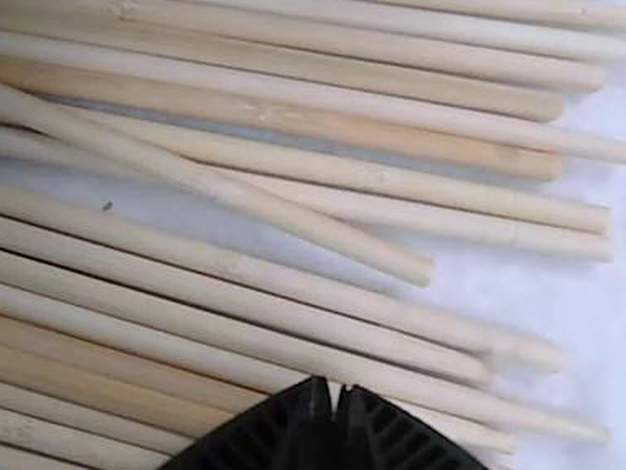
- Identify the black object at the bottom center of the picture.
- It appears to be the tips of the black, ribbed gripper fingers.
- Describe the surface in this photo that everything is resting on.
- It is a pale, whitish surface with a slight blue tint.
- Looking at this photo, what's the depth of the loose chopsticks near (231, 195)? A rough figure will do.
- around 159 mm
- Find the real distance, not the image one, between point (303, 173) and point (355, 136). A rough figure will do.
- around 15 mm
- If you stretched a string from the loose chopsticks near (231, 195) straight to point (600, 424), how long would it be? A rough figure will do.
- around 94 mm
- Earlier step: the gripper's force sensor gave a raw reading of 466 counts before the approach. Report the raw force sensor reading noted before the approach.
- 466 counts
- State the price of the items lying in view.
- I can't tell their price from the photo.
